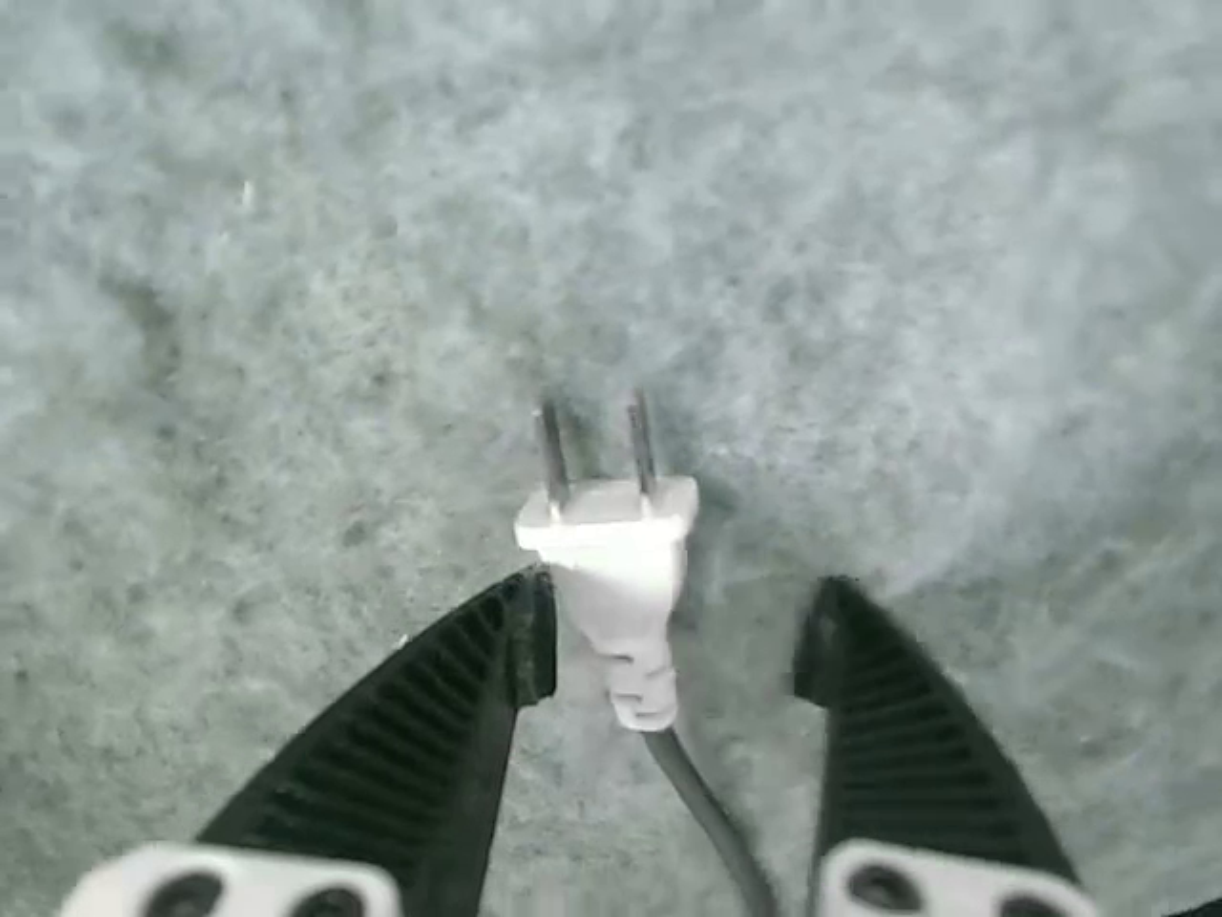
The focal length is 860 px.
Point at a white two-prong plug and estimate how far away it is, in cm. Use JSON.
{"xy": [608, 535], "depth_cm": 11.3}
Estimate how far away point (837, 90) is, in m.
0.097
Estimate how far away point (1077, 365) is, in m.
0.110
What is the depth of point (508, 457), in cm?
12.6
